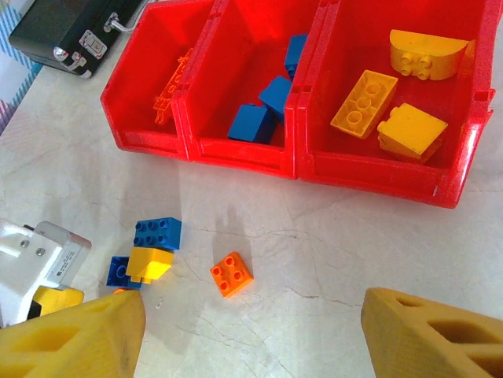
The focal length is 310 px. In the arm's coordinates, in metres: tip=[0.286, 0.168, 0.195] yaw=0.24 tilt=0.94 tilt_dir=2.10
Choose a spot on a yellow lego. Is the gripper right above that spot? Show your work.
Yellow lego: pixel (357, 118)
Where the gripper would land: (337, 320)
Error right in the image ≈ 0.043 m
Error up in the image ≈ 0.167 m
Image right, in the arm's axes = (cos(yaw), sin(yaw)) = (cos(0.24), sin(0.24)) = (0.971, 0.238)
Image up, in the arm's axes = (-sin(yaw), cos(yaw)) = (-0.238, 0.971)
Move = error right * image right + error up * image up = 0.043 * (0.971, 0.238) + 0.167 * (-0.238, 0.971) = (0.002, 0.172) m
New position = tip + move = (0.286, 0.168) + (0.002, 0.172) = (0.288, 0.340) m
Distance to move = sqrt(0.002^2 + 0.172^2) = 0.172 m
Lined up (within 0.02 m)? 0.172 >= 0.02, so no
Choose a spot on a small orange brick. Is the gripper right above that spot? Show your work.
Small orange brick: pixel (231, 275)
Where the gripper would land: (337, 320)
Error right in the image ≈ -0.090 m
Error up in the image ≈ 0.041 m
Image right, in the arm's axes = (cos(yaw), sin(yaw)) = (cos(0.24), sin(0.24)) = (0.971, 0.238)
Image up, in the arm's axes = (-sin(yaw), cos(yaw)) = (-0.238, 0.971)
Move = error right * image right + error up * image up = -0.090 * (0.971, 0.238) + 0.041 * (-0.238, 0.971) = (-0.097, 0.018) m
New position = tip + move = (0.286, 0.168) + (-0.097, 0.018) = (0.189, 0.186) m
Distance to move = sqrt((-0.097)^2 + 0.018^2) = 0.099 m
Lined up (within 0.02 m)? 0.099 >= 0.02, so no
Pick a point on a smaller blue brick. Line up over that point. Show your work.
Smaller blue brick: pixel (161, 232)
Where the gripper would land: (337, 320)
Error right in the image ≈ -0.167 m
Error up in the image ≈ 0.088 m
Image right, in the arm's axes = (cos(yaw), sin(yaw)) = (cos(0.24), sin(0.24)) = (0.971, 0.238)
Image up, in the arm's axes = (-sin(yaw), cos(yaw)) = (-0.238, 0.971)
Move = error right * image right + error up * image up = -0.167 * (0.971, 0.238) + 0.088 * (-0.238, 0.971) = (-0.183, 0.046) m
New position = tip + move = (0.286, 0.168) + (-0.183, 0.046) = (0.103, 0.214) m
Distance to move = sqrt((-0.183)^2 + 0.046^2) = 0.189 m
Lined up before the move (within 0.02 m)? 0.189 >= 0.02, so no
